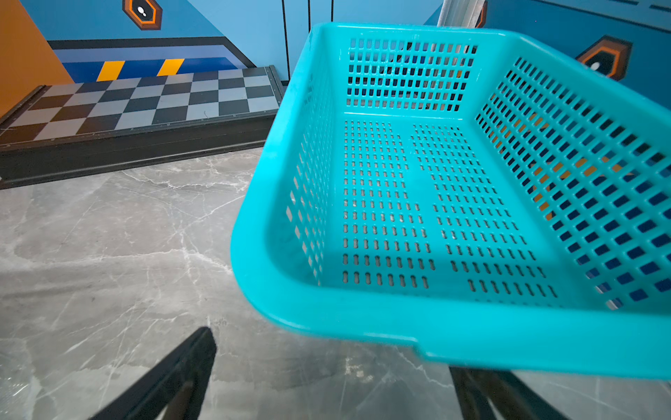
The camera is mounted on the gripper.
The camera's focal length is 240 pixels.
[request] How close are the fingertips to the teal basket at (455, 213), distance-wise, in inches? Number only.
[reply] 7.3
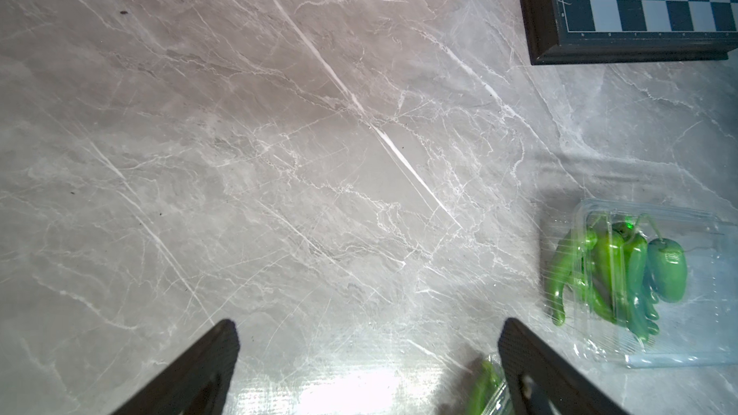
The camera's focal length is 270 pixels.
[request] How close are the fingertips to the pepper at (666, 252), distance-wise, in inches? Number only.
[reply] 11.9
